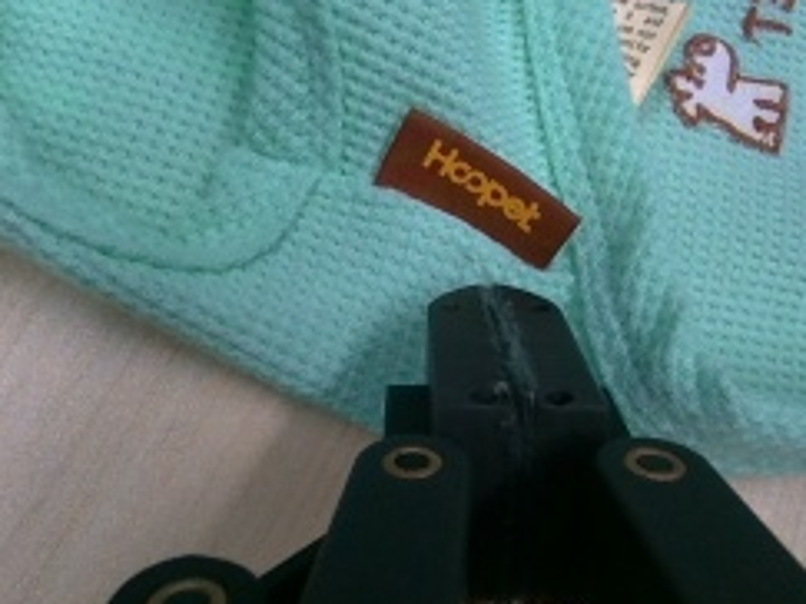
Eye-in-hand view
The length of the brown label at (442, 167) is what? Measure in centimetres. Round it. Roughly 3 centimetres.
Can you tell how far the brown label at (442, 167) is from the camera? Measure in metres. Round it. Roughly 0.12 metres.
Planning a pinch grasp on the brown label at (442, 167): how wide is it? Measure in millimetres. Roughly 11 millimetres.
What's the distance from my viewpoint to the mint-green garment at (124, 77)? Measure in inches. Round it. Roughly 5 inches.
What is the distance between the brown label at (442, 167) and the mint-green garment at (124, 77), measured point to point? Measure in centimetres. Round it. Roughly 5 centimetres.
